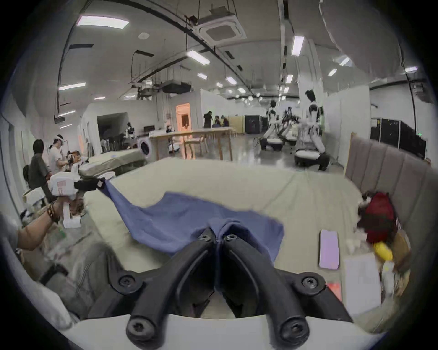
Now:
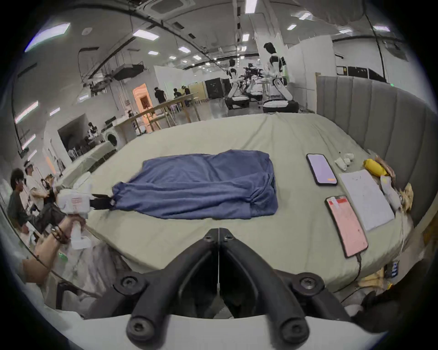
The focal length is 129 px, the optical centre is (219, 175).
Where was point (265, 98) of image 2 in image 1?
[298, 144]
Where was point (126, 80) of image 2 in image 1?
[172, 94]
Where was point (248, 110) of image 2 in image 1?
[279, 155]
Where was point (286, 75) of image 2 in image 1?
[322, 125]
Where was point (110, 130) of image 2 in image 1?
[145, 139]
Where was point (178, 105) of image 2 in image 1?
[214, 134]
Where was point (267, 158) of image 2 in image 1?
[279, 230]
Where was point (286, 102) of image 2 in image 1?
[318, 154]
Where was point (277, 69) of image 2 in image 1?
[315, 119]
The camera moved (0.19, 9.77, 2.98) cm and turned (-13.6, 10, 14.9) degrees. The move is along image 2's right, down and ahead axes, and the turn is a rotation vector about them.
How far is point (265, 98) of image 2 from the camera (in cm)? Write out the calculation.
Match in image 1: (298, 144)
Lens distortion: too large to triangulate
Estimated depth ≈ 391.1 cm
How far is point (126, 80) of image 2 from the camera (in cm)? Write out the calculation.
Match in image 1: (172, 94)
Lens distortion: too large to triangulate
Estimated depth ≈ 486.8 cm
